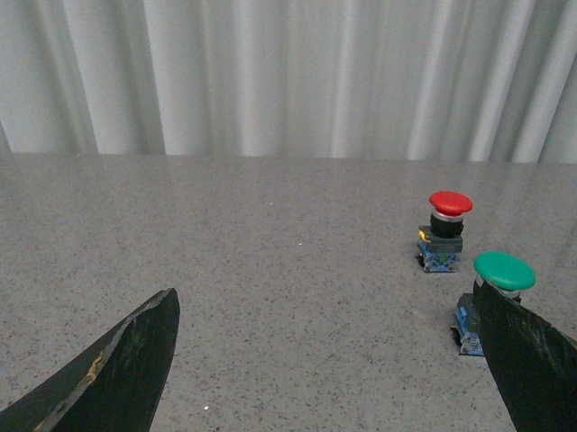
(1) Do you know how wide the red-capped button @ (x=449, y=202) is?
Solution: approx. 0.037 m
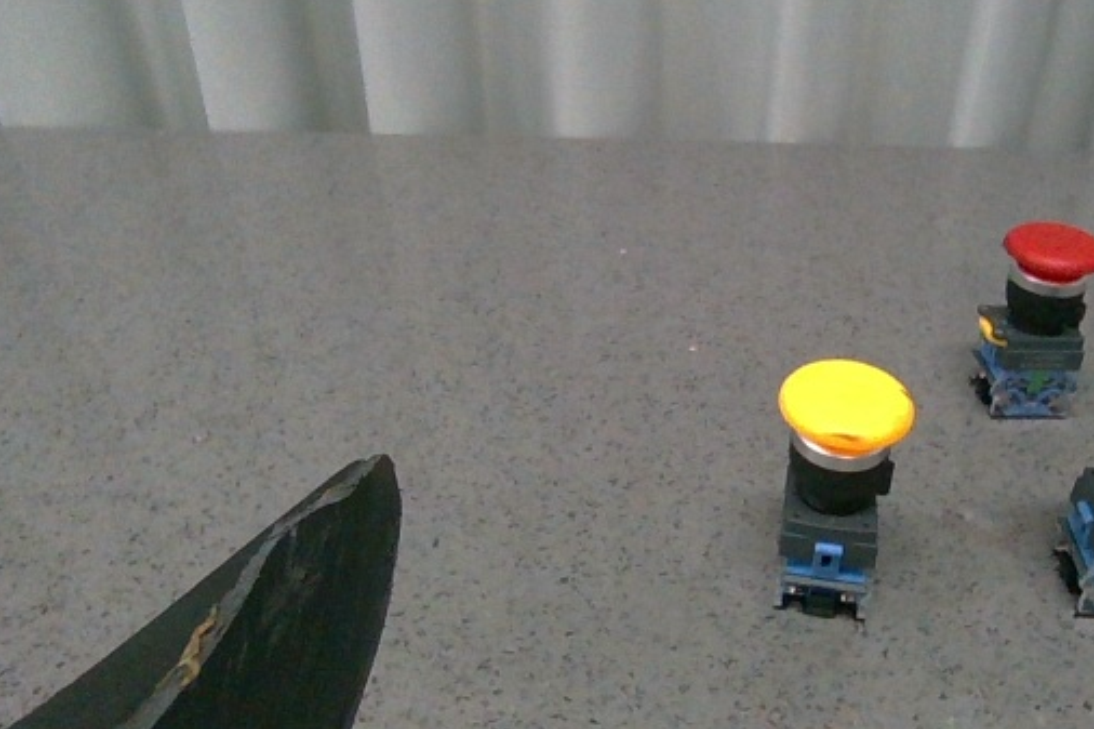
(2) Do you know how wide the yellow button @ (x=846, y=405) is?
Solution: approx. 0.038 m
